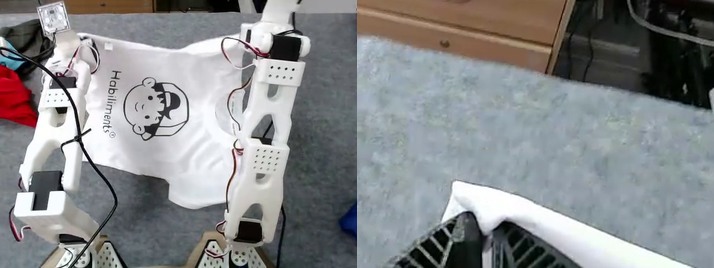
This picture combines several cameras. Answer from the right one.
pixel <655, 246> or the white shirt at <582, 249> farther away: pixel <655, 246>
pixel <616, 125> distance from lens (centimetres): 33.6
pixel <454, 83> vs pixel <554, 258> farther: pixel <454, 83>
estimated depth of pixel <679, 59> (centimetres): 146.8
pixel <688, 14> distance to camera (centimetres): 161.5
